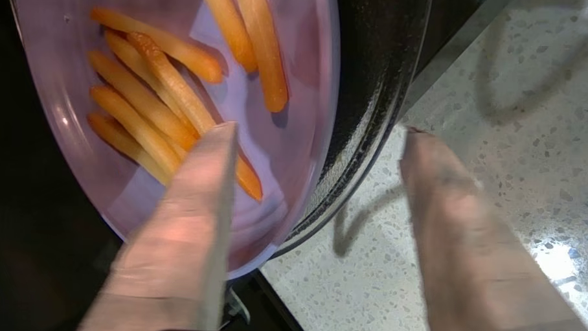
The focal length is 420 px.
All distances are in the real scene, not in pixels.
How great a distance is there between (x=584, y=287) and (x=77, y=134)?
240 mm

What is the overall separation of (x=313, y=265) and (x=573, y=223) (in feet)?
0.435

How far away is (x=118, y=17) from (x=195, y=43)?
0.139ft

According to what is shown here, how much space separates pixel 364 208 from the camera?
214 mm

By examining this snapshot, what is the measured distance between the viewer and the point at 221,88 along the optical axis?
0.164m

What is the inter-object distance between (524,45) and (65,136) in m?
0.209

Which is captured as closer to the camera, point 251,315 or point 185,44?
point 185,44

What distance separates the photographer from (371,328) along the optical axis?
0.769 feet

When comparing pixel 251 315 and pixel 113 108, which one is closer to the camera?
pixel 113 108

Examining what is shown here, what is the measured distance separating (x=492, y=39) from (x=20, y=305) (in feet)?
0.964

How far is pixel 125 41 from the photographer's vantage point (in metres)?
0.181

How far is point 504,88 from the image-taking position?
0.169 metres

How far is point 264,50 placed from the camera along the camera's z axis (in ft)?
0.439

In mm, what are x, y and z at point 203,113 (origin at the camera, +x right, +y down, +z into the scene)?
(-36, -21, 165)

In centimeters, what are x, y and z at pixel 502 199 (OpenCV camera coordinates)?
(9.0, 1.5, 18.2)

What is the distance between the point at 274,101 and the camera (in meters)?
0.141

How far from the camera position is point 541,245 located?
0.178 m

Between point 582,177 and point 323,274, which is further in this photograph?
point 323,274

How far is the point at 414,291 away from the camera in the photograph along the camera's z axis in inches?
8.22

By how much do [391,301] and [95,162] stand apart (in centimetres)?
16.8

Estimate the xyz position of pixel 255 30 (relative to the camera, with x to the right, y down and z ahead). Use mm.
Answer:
(-12, -44, 133)
